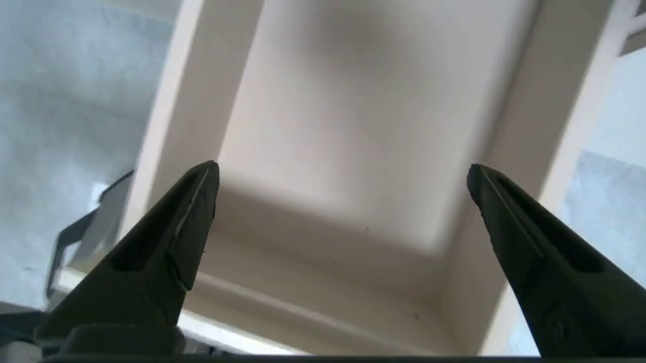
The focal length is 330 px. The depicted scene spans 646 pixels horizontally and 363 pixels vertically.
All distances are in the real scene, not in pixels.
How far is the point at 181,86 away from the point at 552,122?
1.060ft

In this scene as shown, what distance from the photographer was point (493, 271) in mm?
305

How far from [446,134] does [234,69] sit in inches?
10.34

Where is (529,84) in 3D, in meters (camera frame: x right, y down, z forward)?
(0.220, -0.105, 0.346)

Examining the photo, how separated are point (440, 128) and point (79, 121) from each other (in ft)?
2.865

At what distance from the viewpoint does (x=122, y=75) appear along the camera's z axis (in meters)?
0.803

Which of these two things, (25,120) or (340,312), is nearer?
(340,312)

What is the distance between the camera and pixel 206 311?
10.33 inches

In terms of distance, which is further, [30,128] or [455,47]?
[30,128]

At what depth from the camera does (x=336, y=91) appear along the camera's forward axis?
1.344 feet

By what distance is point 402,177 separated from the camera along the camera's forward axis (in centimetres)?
40.8

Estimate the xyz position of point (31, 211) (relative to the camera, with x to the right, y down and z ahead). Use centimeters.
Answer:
(-78.0, 7.5, 89.2)

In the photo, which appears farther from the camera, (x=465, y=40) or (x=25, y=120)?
(x=25, y=120)

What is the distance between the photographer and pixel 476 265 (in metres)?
0.340

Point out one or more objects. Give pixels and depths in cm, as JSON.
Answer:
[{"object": "drawer floor", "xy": [373, 131], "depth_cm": 40.9}]

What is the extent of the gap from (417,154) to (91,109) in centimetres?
82.1

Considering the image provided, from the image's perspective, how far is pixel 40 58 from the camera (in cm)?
82.5

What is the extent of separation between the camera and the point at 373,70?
0.404 meters
